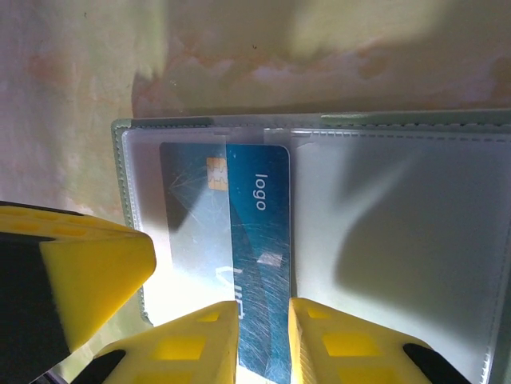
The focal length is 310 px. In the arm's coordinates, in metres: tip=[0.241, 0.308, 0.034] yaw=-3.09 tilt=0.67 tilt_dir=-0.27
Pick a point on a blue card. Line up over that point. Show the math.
Blue card: at (259, 256)
Going straight down, the gripper lands at: (284, 296)
Error right in the picture ≈ -0.009 m
Error up in the picture ≈ 0.012 m
Picture right, in the arm's axes = (cos(yaw), sin(yaw)) = (cos(-3.09), sin(-3.09)) = (-0.999, -0.052)
Picture up, in the arm's axes = (-sin(yaw), cos(yaw)) = (0.052, -0.999)
Move = error right · picture right + error up · picture up = -0.009 · (-0.999, -0.052) + 0.012 · (0.052, -0.999) = (0.010, -0.012) m
Target = tip + move = (0.241, 0.308) + (0.010, -0.012) = (0.251, 0.296) m
Length of the move = √(0.010² + (-0.012)²) = 0.016 m
Already lined up (within 0.02 m)? 0.016 < 0.02, so yes
